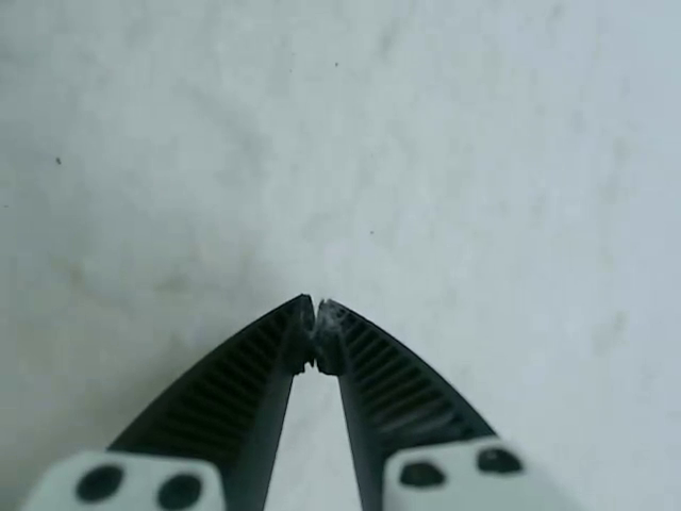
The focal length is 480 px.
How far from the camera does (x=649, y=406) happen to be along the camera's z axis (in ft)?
0.571

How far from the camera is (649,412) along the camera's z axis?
174 mm

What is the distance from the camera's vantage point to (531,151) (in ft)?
0.587

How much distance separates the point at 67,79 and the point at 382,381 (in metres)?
0.130

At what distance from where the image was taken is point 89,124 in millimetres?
145

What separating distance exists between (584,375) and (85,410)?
0.162 m

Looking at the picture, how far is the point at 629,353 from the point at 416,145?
109 mm

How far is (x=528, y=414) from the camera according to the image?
16.4 centimetres

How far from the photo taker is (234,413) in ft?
0.309

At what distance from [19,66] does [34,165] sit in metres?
0.031

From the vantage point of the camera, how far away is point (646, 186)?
0.187 meters

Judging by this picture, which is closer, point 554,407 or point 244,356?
point 244,356

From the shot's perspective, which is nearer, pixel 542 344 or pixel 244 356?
pixel 244 356

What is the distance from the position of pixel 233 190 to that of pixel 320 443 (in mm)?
83

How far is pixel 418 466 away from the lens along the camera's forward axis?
0.080 meters

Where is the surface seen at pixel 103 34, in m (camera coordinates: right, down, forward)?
(-0.077, -0.069, 0.150)

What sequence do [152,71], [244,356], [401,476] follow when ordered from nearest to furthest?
[401,476], [244,356], [152,71]

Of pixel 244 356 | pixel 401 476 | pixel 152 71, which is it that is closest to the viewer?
pixel 401 476

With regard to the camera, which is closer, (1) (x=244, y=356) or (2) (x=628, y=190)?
(1) (x=244, y=356)

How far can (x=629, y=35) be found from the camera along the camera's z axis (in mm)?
196

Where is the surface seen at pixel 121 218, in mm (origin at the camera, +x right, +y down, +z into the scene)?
(-68, -11, 144)

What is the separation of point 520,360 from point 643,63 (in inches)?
5.21

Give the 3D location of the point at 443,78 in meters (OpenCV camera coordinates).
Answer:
(0.034, -0.065, 0.175)
